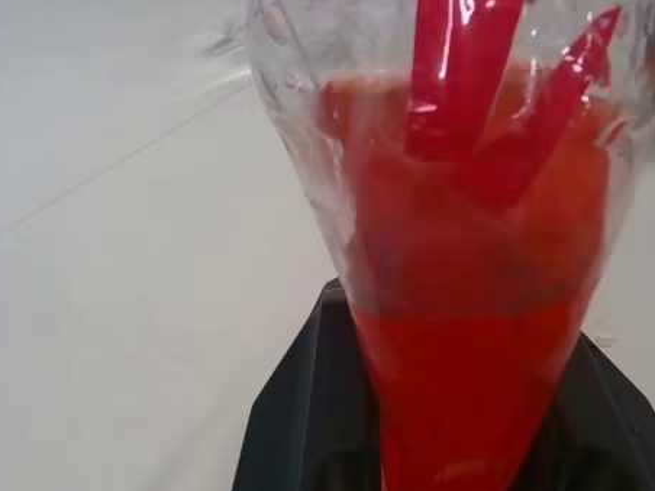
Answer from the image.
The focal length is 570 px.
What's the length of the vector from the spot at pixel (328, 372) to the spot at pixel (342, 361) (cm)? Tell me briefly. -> Roughly 0.2 centimeters.
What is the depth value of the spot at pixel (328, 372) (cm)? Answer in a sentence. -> That's 6.8 centimeters.
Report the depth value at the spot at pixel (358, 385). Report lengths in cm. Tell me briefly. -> About 6.7 centimeters from the camera.
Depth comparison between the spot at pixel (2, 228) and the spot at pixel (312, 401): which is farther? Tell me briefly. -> Farther: the spot at pixel (2, 228)
